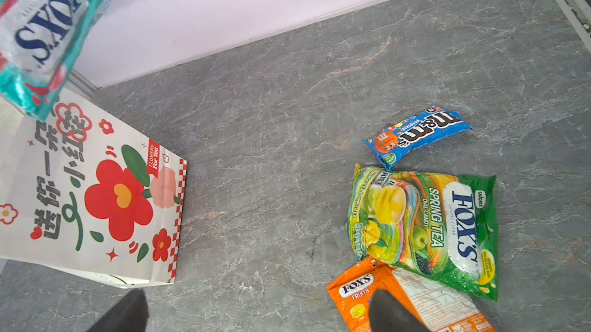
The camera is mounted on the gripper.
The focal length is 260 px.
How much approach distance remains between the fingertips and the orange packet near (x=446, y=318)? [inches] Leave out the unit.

3.6

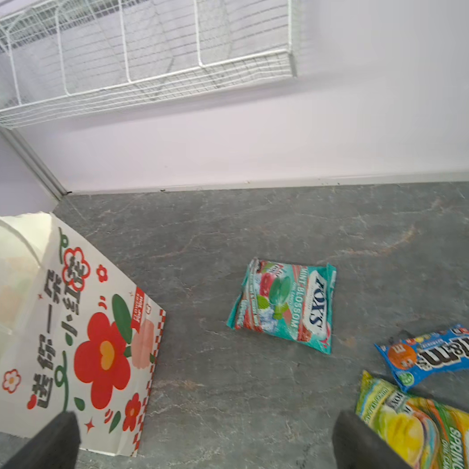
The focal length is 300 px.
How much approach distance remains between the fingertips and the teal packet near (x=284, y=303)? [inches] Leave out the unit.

12.1

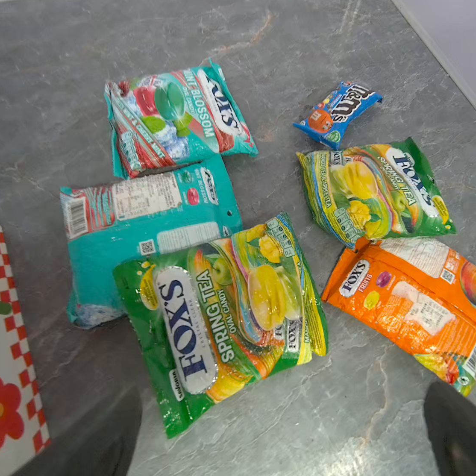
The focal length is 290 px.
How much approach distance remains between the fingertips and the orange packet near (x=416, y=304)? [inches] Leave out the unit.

5.9

